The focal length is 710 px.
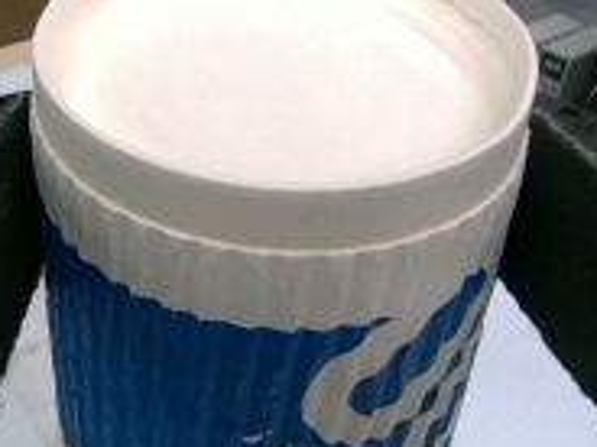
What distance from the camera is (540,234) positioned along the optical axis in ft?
0.315

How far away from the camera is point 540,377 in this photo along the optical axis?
39.9 cm

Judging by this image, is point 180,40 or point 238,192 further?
point 180,40

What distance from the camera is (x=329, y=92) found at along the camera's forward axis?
8.0cm

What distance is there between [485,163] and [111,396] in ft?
0.166

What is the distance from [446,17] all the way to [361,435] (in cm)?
5.4

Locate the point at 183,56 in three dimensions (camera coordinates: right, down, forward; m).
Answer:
(-0.014, -0.020, 0.082)

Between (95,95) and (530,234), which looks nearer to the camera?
(95,95)

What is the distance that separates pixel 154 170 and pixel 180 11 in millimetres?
33

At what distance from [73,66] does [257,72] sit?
21 mm

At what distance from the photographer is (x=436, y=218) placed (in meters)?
0.072

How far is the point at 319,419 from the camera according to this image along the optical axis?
0.264 ft

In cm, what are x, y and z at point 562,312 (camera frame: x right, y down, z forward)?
(3.2, 1.1, 9.3)

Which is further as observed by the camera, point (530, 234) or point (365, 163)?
point (530, 234)

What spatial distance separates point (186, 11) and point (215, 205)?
0.119 ft

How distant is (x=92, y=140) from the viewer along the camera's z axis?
2.65 inches

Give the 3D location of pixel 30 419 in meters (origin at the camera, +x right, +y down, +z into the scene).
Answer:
(-0.137, 0.100, 0.351)

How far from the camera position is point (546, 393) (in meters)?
0.391

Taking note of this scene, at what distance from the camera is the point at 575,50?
5.781 feet

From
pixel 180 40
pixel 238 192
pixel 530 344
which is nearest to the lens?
pixel 238 192

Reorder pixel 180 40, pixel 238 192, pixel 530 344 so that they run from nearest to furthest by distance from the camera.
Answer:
pixel 238 192 → pixel 180 40 → pixel 530 344

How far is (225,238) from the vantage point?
0.067 meters
